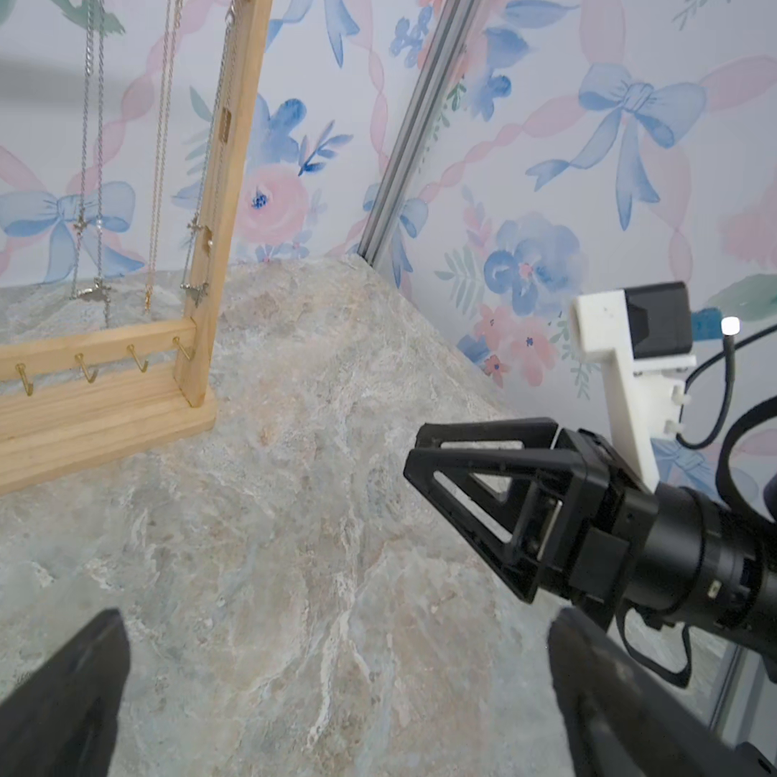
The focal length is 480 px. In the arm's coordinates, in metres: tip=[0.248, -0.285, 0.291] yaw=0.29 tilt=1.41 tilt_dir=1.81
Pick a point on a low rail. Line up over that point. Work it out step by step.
Low rail: pixel (49, 360)
Where the gripper would land: below the picture
Offset right in the picture ≈ -0.176 m
Offset up in the picture ≈ 0.248 m
Picture right, in the arm's axes = (cos(yaw), sin(yaw)) = (cos(0.29), sin(0.29)) = (0.958, 0.286)
Picture up, in the arm's axes = (-sin(yaw), cos(yaw)) = (-0.286, 0.958)
Move = offset right · picture right + offset up · picture up = -0.176 · (0.958, 0.286) + 0.248 · (-0.286, 0.958) = (-0.240, 0.187) m
Target = tip + move = (0.248, -0.285) + (-0.240, 0.187) = (0.008, -0.098) m
Length of the move = √((-0.240)² + 0.187²) = 0.304 m
Lined up already (within 0.02 m)? 0.304 ≥ 0.02, so no
